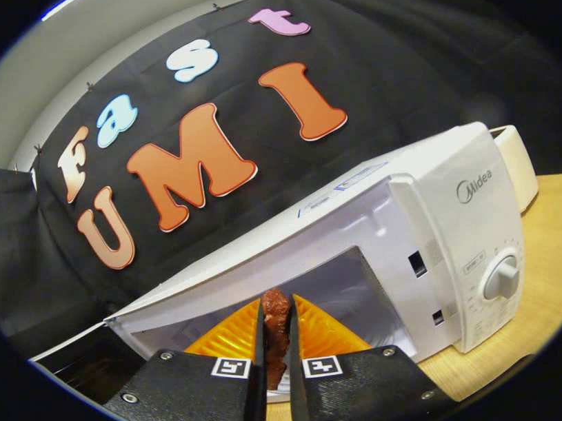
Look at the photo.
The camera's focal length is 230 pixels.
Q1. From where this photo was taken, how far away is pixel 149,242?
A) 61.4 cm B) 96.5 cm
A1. A

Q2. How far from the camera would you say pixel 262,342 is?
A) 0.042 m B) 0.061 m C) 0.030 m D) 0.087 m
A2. D

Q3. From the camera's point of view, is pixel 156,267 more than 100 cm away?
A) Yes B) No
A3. B

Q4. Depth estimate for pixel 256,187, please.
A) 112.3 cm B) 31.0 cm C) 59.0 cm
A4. C

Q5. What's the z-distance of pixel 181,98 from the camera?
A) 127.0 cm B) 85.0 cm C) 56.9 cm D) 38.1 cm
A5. C

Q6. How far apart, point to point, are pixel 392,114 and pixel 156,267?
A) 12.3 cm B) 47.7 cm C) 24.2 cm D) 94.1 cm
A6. D

